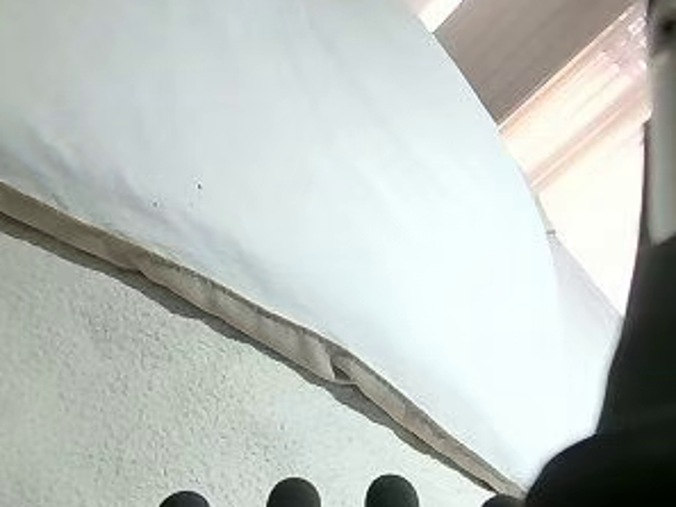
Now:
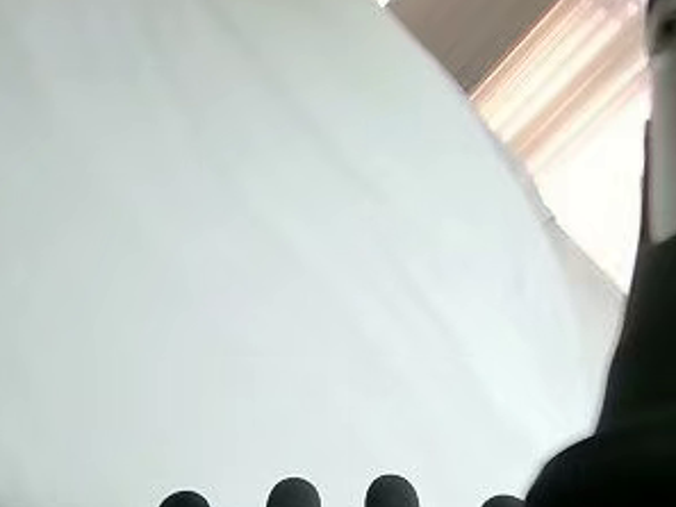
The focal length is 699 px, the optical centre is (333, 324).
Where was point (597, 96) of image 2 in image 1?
[606, 141]
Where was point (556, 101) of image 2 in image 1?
[569, 142]
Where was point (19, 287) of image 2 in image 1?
[236, 165]
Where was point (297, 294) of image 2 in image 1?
[371, 207]
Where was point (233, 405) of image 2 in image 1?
[340, 249]
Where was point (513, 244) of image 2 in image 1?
[513, 214]
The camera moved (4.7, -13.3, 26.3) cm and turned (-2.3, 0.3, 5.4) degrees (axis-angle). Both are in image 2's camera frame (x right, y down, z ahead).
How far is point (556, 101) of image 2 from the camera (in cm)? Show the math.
Match in image 1: (569, 142)
Lens distortion: small
Corrected for the turn = (569, 142) rotated by (2.3, -0.3, -5.4) degrees = (548, 91)
Disparity in y = 91 - 101 = -10 px
Pixels from centre = 91 - 324 = -233 px
Depth = (focal length * move down - pixels from centre * move ahead) / disparity = (699 * (-13.3) - (-233) * 26.3) / (-10) = (-9296.7 - (-6127.9)) / (-10) = -3168.8 / (-10) = 316.9 cm
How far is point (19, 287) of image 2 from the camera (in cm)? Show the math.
Match in image 1: (236, 165)
Lens distortion: small
Corrected for the turn = (236, 165) rotated by (2.3, -0.3, -5.4) degrees = (215, 145)
Disparity in x = 215 - 19 = 196 px
Pixels from centre = 215 - 333 = -118 px
Depth = (focal length * move right - pixels from centre * move ahead) / disparity = (699 * 4.7 - (-118) * 26.3) / 196 = (3285.3 - (-3103.4)) / 196 = 6388.7 / 196 = 32.6 cm
